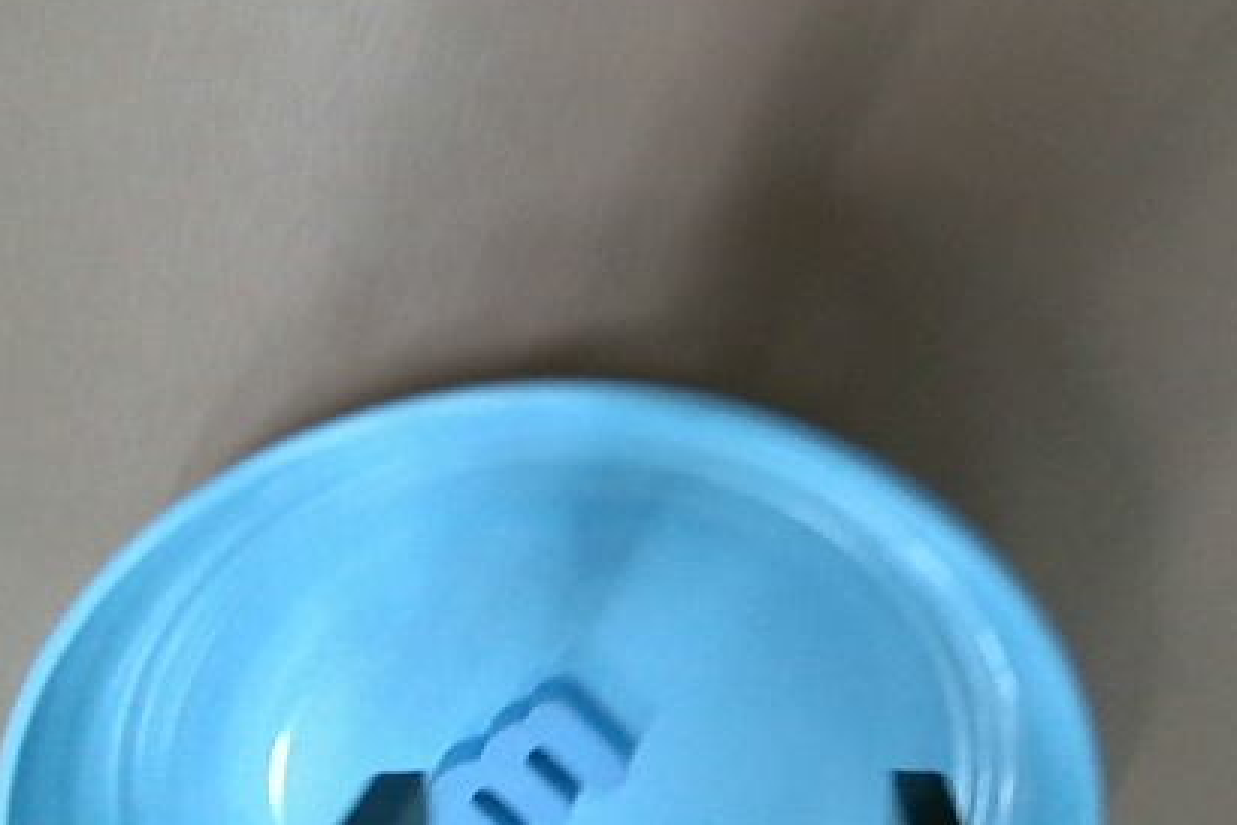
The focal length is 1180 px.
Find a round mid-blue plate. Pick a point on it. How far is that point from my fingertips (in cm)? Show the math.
Where the fingertips would meet: at (658, 824), depth ≈ 16.4 cm
Round mid-blue plate: at (657, 624), depth ≈ 21.7 cm
Forward = object depth − fingertip depth = 21.7 − 16.4 = 5.3 cm
Right of the fingertips ≈ -0.3 cm
Down from the fingertips ≈ -1.7 cm
Distance = √(forward² + right² + down²) = √(5.3² + (-0.3)² + (-1.7)²) = 5.6 cm
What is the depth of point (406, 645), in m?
0.215
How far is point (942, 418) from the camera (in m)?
0.215
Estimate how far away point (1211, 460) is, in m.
0.223
